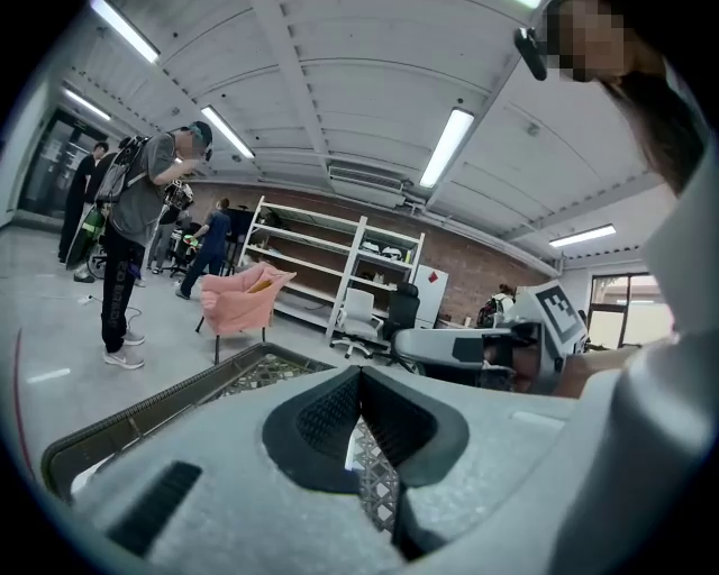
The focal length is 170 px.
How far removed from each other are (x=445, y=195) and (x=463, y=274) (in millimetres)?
1629

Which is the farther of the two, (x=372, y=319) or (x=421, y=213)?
(x=421, y=213)

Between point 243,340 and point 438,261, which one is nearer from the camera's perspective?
point 243,340

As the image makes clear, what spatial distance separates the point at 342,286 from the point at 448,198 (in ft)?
8.393

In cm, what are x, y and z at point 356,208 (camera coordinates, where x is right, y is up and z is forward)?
(-7.2, 159.4, 338.4)

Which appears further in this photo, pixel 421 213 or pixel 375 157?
pixel 421 213

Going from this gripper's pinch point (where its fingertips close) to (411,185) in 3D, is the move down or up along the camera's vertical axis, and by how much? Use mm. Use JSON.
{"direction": "up", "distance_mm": 1477}

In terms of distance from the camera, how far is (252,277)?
169.4 cm

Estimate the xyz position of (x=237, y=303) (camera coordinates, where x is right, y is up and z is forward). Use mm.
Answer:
(-963, -156, 1162)

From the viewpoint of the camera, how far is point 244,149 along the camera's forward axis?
203.0 cm

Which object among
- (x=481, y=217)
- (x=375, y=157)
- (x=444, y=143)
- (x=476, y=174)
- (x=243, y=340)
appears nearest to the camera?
(x=444, y=143)

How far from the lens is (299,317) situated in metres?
2.748

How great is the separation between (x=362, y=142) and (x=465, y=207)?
2.238 meters

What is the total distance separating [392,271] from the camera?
3.227 meters

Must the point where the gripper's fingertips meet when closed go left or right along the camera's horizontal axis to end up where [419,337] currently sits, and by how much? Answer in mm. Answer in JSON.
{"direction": "right", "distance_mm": 41}

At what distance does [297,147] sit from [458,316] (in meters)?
4.507

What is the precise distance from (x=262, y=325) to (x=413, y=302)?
1.975m

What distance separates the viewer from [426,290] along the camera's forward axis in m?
2.616

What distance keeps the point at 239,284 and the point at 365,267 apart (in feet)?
7.153

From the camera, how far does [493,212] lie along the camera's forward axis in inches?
102.31

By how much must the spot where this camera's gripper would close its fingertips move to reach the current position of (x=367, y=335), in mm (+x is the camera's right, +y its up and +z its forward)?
(96, -634, 2103)

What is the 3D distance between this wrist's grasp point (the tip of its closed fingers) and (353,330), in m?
2.115

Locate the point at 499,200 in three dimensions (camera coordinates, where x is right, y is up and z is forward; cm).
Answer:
(234.6, 141.3, 221.3)

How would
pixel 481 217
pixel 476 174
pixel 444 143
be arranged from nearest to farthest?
1. pixel 444 143
2. pixel 476 174
3. pixel 481 217

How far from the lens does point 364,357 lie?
7.371ft

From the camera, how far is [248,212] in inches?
122.53

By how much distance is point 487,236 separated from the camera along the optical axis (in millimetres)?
2803
